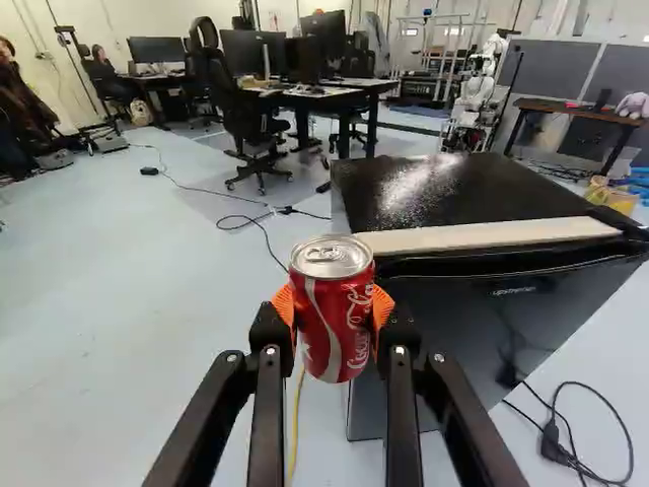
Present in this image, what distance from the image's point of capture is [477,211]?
44.0 centimetres

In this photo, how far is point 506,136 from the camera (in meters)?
2.838

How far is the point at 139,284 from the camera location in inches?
52.47

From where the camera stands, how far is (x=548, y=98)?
2.592 m

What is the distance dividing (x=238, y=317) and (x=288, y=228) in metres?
0.774

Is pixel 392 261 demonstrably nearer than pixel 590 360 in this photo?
Yes

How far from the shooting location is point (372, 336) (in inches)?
6.47

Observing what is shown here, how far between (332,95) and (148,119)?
4.690m

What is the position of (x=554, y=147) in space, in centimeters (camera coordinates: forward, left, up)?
(272.4, -254.3, 121.2)

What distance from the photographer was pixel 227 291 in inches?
50.77

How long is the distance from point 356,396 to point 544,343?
0.430 m

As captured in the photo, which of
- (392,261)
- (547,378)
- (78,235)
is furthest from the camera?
(78,235)

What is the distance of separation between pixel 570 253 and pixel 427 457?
794mm

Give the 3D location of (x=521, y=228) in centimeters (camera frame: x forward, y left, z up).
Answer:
(38.4, -30.2, 3.9)

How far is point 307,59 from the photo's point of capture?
1.854 meters

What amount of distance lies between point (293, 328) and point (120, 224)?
2.322 meters

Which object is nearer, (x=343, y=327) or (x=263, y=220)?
(x=343, y=327)

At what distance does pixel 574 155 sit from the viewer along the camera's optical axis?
264.7 cm

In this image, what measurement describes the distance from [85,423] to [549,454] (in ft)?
5.232

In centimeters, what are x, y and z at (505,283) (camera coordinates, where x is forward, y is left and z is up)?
(36.6, -26.2, -4.7)

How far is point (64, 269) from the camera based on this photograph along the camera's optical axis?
1440 mm

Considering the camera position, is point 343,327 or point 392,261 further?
point 392,261

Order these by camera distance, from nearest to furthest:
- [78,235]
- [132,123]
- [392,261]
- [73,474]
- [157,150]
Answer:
[392,261], [73,474], [78,235], [157,150], [132,123]
